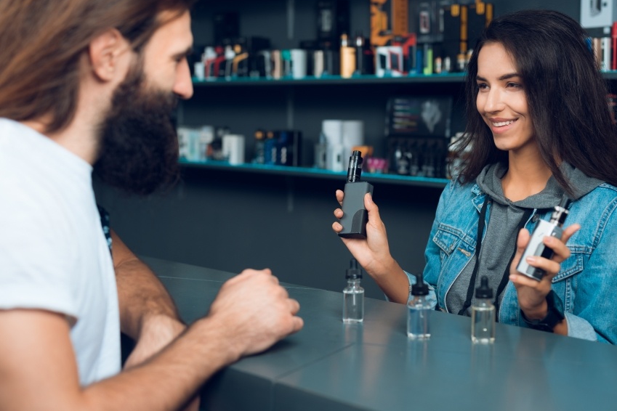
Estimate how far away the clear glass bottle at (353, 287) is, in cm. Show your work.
Edge pixels: (353, 258), (352, 323)
Actual size ≈ 11.8 cm
Size in pixels = √((353 - 352)² + (323 - 258)²) = 65 px
Focal length ≈ 730 px
Depth = focal length · actual size / size in pixels = 730 · 11.8 / 65 = 132.5 cm
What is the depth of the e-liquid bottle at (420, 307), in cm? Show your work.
Edge pixels: (419, 274), (418, 339)
Actual size ≈ 10.9 cm
Size in pixels = √((419 - 418)² + (339 - 274)²) = 65 px
Depth = focal length · actual size / size in pixels = 730 · 10.9 / 65 = 122.4 cm
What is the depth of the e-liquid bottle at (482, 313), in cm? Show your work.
Edge pixels: (483, 275), (483, 343)
Actual size ≈ 11.2 cm
Size in pixels = 343 - 275 = 68 px
Depth = focal length · actual size / size in pixels = 730 · 11.2 / 68 = 120.2 cm
